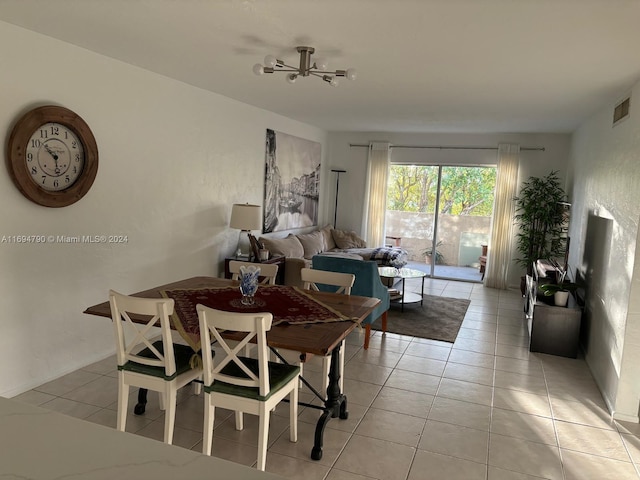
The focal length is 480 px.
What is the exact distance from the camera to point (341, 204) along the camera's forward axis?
359 inches

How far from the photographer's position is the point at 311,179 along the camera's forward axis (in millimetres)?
8266

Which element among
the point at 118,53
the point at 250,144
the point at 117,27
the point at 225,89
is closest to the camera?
the point at 117,27

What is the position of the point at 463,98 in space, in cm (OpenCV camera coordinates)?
(145, -143, 491)

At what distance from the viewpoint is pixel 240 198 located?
606cm

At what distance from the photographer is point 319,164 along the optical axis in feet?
28.2

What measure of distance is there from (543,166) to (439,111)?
2.96 m

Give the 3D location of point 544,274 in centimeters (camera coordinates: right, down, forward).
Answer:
(265, 41, 571)

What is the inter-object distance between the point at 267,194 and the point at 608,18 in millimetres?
4770

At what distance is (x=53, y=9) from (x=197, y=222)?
2669mm

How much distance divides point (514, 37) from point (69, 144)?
10.5 ft

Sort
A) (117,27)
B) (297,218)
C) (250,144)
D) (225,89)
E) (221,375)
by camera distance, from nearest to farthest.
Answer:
(221,375), (117,27), (225,89), (250,144), (297,218)

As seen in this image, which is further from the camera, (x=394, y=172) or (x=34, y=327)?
(x=394, y=172)

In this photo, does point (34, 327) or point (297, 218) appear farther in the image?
point (297, 218)

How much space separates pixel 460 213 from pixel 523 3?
6.36 m

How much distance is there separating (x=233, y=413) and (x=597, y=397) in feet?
9.49

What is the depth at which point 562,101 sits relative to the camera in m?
4.84

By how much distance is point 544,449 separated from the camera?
3.06 metres

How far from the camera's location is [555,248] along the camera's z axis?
282 inches

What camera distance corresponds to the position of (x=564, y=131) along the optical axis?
727 cm

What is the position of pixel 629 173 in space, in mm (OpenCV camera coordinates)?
(2393, -514, 3744)

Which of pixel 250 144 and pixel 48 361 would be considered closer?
pixel 48 361

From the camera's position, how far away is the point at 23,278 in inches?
136
